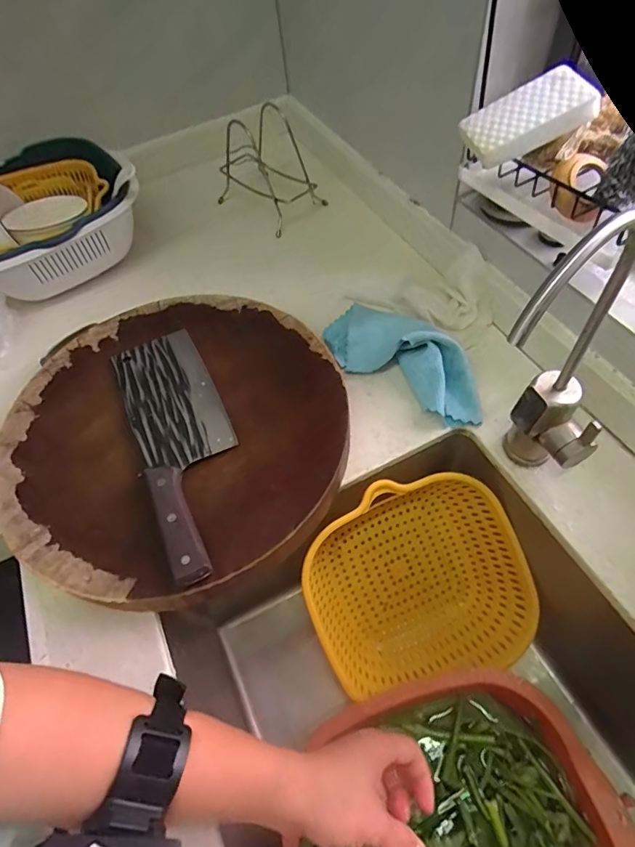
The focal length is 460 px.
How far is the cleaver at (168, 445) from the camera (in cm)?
46.0
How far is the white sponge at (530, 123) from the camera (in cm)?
41.2
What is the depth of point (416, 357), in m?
0.49
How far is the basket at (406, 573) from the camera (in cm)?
53.4
